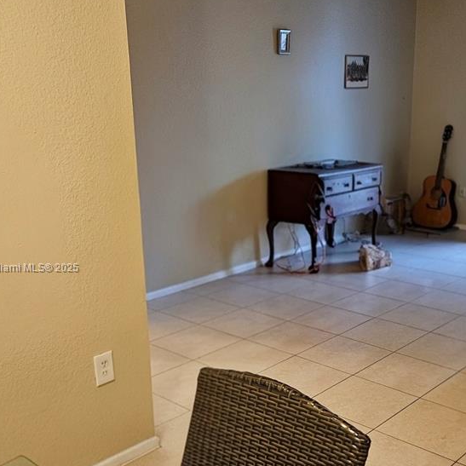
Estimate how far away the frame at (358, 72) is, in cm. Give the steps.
Edge pixels: (356, 54), (356, 89)
Actual span ~ 31.7 cm
Span in the image = 89 - 54 = 35 px
Focal length ~ 680 px
Depth = focal length * actual span / span in the image = 680 * 31.7 / 35 = 615.9 cm
